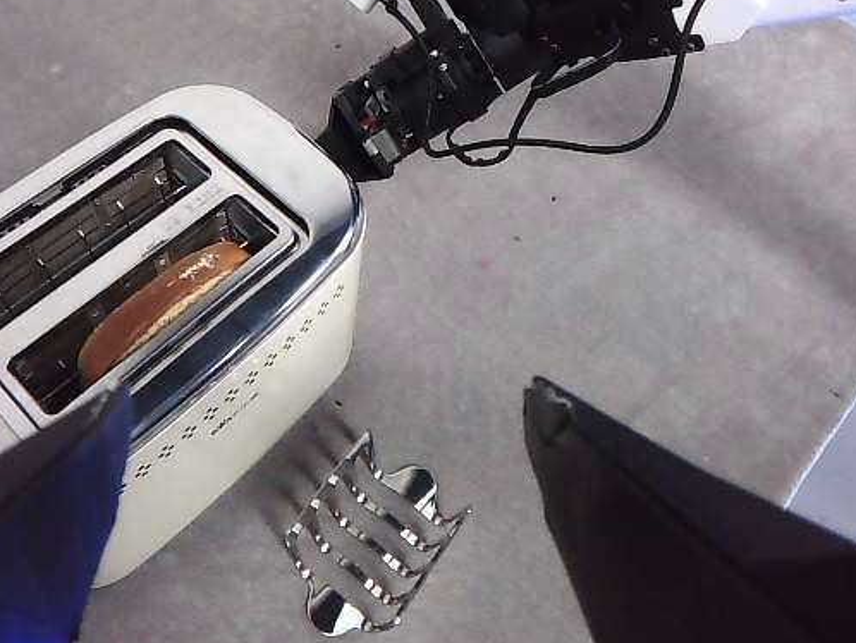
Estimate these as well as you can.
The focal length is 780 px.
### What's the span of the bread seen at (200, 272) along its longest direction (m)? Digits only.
0.097

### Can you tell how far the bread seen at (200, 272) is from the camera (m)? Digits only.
0.385

